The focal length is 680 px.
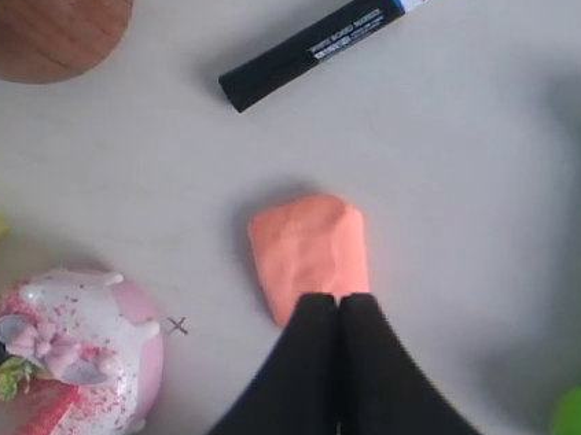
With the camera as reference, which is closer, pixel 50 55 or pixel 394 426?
pixel 394 426

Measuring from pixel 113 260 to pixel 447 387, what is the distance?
140 millimetres

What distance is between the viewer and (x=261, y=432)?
77mm

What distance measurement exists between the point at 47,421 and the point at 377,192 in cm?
13.7

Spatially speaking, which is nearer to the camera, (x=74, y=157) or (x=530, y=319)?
(x=530, y=319)

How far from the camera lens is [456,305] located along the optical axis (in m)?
0.26

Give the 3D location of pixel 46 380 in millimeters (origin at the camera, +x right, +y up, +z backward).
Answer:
(-81, -54, -238)

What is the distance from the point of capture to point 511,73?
0.828 feet

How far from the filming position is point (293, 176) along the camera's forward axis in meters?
0.27

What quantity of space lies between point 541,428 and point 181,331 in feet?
0.46

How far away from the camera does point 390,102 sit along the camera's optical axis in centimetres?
26.1

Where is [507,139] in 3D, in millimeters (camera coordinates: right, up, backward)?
(83, 30, -252)

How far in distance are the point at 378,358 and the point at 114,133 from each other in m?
0.21

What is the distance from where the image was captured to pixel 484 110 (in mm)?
254

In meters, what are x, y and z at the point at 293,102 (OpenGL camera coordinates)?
(0.001, 0.046, -0.269)

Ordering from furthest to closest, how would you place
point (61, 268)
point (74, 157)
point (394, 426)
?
1. point (74, 157)
2. point (61, 268)
3. point (394, 426)

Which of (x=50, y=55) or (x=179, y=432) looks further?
(x=179, y=432)

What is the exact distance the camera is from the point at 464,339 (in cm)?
25.4

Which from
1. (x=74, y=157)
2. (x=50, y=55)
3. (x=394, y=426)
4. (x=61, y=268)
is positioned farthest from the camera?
(x=74, y=157)

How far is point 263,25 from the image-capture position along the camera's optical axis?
0.27 metres

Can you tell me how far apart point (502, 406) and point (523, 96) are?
11.5 cm

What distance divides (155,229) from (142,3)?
9.5 centimetres

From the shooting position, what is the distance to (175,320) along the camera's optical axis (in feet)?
0.91
